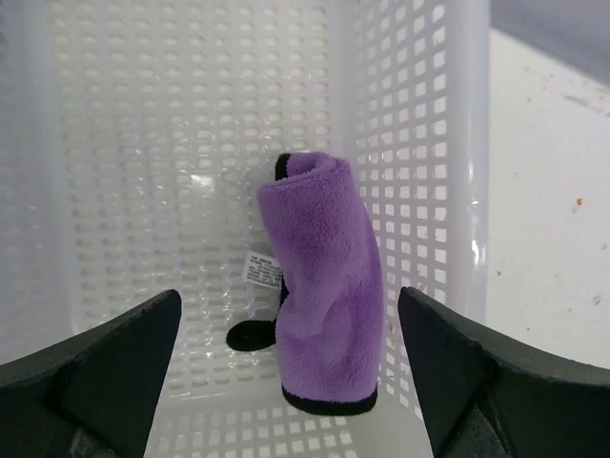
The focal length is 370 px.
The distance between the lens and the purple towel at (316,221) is 18.6 cm.
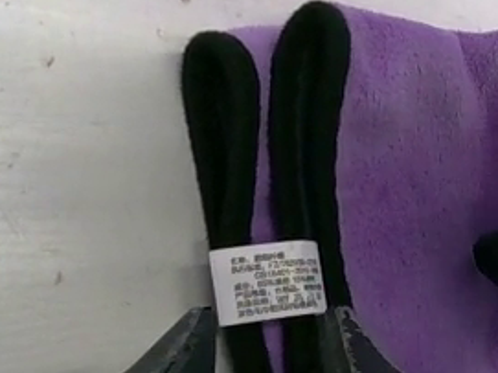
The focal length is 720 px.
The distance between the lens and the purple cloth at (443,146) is 24.9 cm.
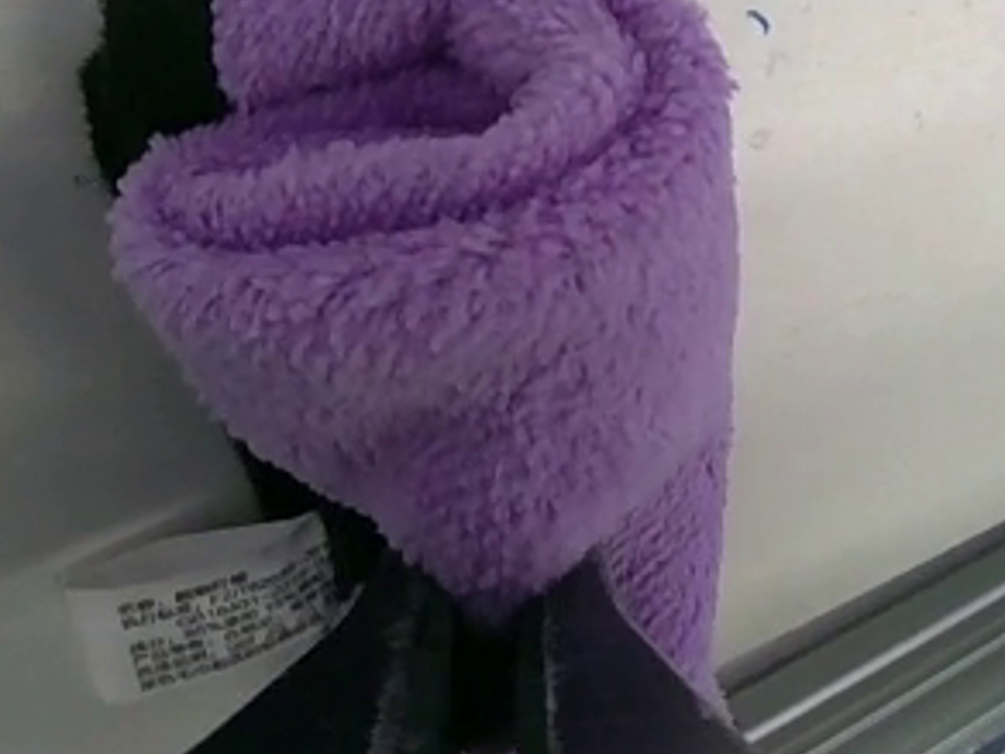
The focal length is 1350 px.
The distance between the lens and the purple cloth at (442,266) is 9.5 cm.
